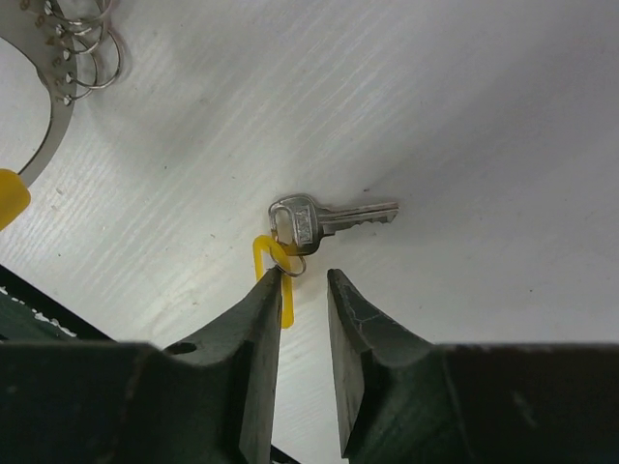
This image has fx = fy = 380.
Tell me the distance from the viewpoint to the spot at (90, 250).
roughly 18.5 centimetres

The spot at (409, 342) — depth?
roughly 7.8 centimetres

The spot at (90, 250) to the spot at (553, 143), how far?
roughly 20.5 centimetres

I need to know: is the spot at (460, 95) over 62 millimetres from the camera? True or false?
true

